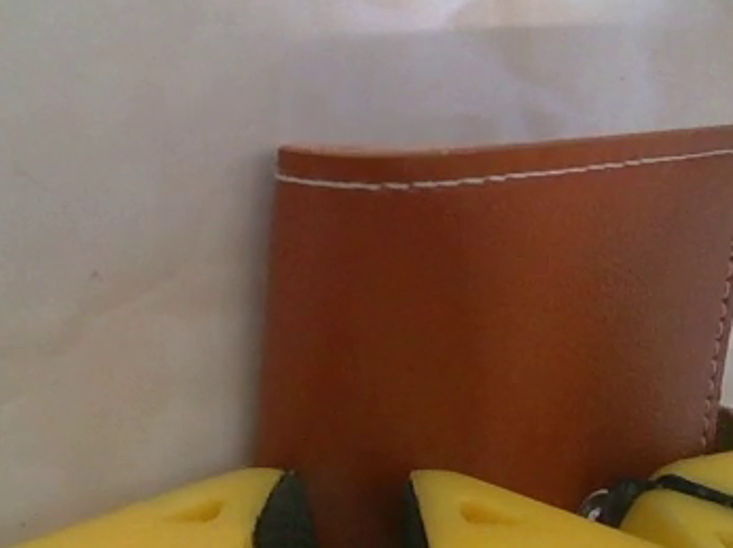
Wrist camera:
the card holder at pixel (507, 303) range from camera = 0.10 metres
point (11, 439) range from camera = 0.08 metres
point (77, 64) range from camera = 0.08 metres
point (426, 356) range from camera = 0.09 metres
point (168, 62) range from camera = 0.08 metres
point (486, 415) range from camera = 0.10 metres
